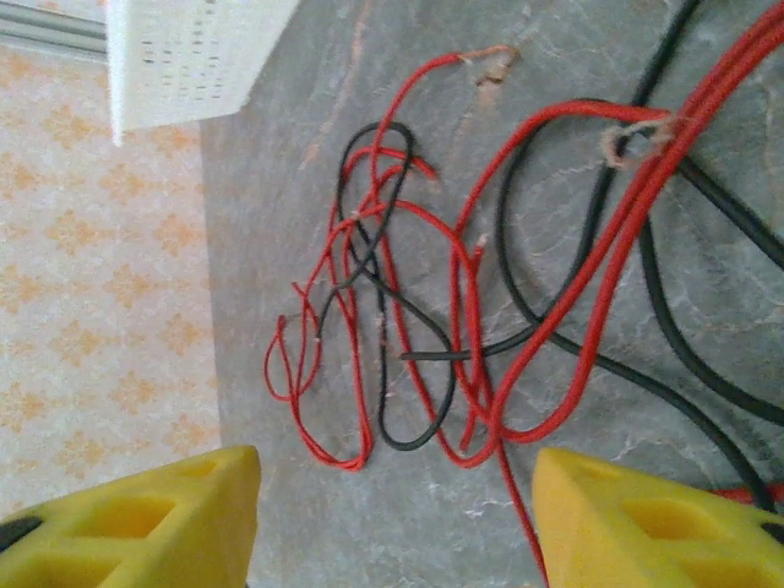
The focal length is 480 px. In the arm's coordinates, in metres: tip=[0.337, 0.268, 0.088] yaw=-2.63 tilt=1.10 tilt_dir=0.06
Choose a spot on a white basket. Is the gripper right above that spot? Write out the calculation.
White basket: pixel (186, 58)
Spot straight below the gripper: (626, 413)
Gap right in the image ≈ -0.259 m
Gap up in the image ≈ 0.173 m
Image right, in the arm's axes = (cos(yaw), sin(yaw)) = (cos(-2.63), sin(-2.63)) = (-0.872, -0.490)
Image up, in the arm's axes = (-sin(yaw), cos(yaw)) = (0.490, -0.872)
Move = gap right × image right + gap up × image up = -0.259 × (-0.872, -0.490) + 0.173 × (0.490, -0.872) = (0.311, -0.024) m
New position = tip + move = (0.337, 0.268) + (0.311, -0.024) = (0.648, 0.244) m
Length of the move = √(0.311² + (-0.024)²) = 0.312 m
Lined up (within 0.02 m)? 0.312 ≥ 0.02, so no
